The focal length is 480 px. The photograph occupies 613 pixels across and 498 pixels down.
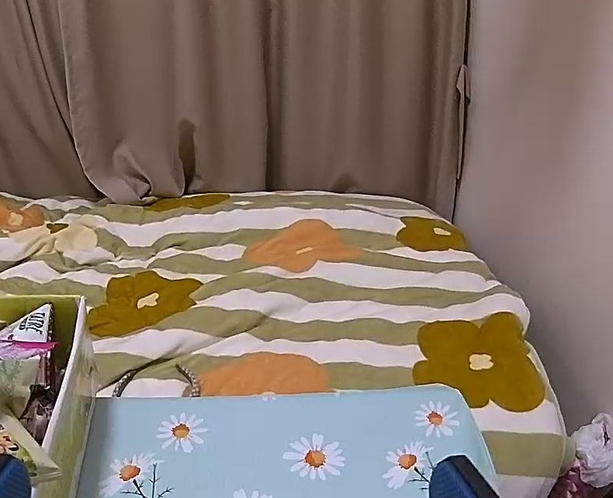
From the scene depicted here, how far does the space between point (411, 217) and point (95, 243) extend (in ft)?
2.932

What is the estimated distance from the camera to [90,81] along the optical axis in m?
1.249

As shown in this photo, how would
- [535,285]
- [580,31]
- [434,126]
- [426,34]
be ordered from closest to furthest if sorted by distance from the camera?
[580,31]
[535,285]
[426,34]
[434,126]

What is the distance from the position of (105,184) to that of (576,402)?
1.410 metres

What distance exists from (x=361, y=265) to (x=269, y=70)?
0.737 meters

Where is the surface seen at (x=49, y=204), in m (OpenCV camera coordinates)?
(-0.829, -0.170, 1.396)

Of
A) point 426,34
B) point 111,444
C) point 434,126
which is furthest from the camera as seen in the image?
point 434,126

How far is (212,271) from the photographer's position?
3.552 feet

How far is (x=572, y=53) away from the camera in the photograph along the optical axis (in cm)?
94.3

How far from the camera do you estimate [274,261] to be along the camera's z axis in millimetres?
1128

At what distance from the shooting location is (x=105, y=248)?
1.153 m

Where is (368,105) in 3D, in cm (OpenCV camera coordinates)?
(21.3, -46.9, 150.6)

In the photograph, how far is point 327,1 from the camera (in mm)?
1338

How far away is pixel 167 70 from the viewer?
4.324 feet

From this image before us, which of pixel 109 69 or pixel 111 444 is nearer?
pixel 111 444

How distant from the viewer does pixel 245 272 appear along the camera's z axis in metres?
1.066

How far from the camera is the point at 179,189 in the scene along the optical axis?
1.502m

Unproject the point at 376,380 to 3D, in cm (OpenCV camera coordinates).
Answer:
(12.8, 22.8, 81.5)

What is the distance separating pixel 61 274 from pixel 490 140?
127.8cm

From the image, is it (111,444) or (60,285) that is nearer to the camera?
(111,444)

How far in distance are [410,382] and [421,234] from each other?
56.5 cm

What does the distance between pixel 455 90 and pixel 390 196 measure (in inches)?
16.87

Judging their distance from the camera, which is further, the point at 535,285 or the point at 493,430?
the point at 535,285
